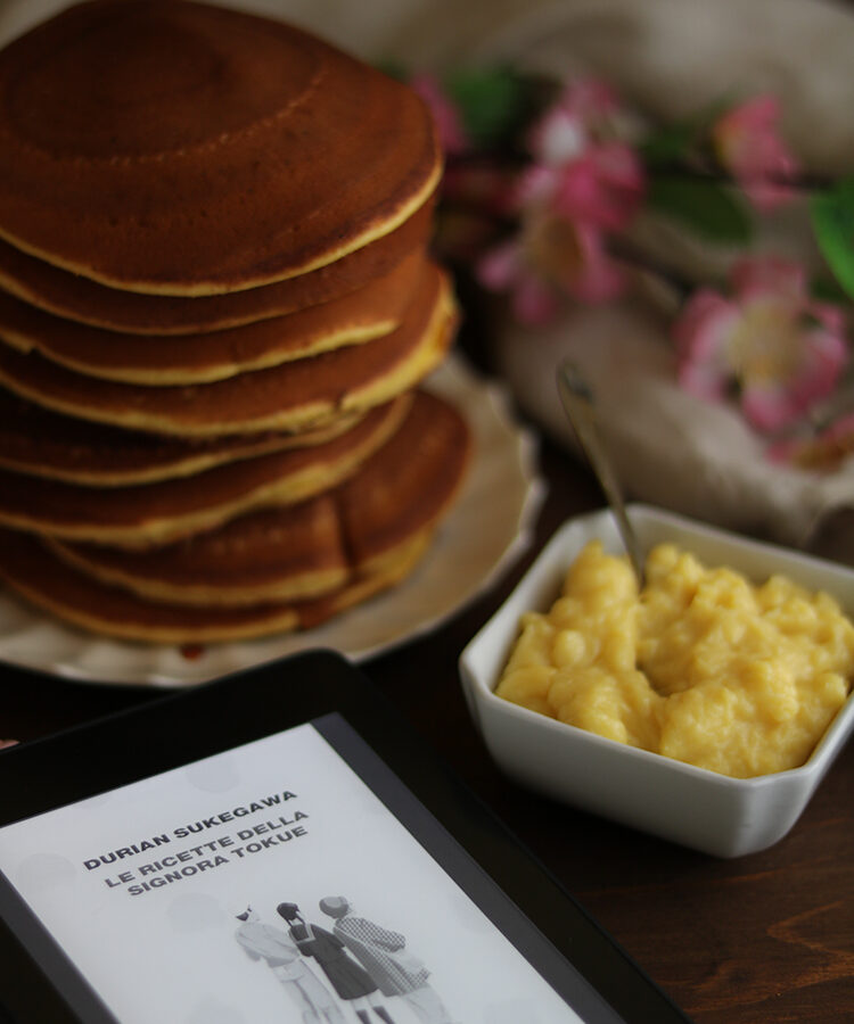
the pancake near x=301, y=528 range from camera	0.544 meters
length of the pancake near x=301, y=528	0.113 meters
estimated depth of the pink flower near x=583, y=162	0.651 meters
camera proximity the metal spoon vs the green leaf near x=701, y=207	The metal spoon
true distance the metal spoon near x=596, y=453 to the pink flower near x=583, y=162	0.161 meters
